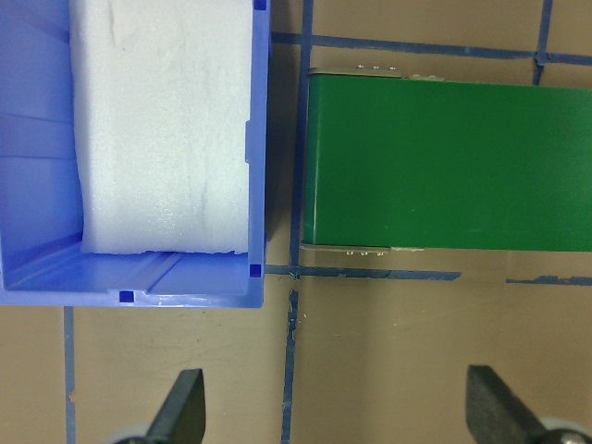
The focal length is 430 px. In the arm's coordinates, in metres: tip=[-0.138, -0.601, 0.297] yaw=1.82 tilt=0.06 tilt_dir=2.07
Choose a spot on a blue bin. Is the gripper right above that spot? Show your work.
Blue bin: pixel (46, 270)
Spot straight below the gripper: (295, 249)
Gap right in the picture ≈ -0.215 m
Gap up in the picture ≈ 0.002 m
Picture right, in the arm's axes = (cos(yaw), sin(yaw)) = (cos(1.82), sin(1.82)) = (-0.247, 0.969)
Picture up, in the arm's axes = (-sin(yaw), cos(yaw)) = (-0.969, -0.247)
Move = gap right × picture right + gap up × picture up = -0.215 × (-0.247, 0.969) + 0.002 × (-0.969, -0.247) = (0.051, -0.209) m
New position = tip + move = (-0.138, -0.601) + (0.051, -0.209) = (-0.087, -0.810) m
Length of the move = √(0.051² + (-0.209)²) = 0.215 m
Lined up (within 0.02 m)? 0.215 ≥ 0.02, so no
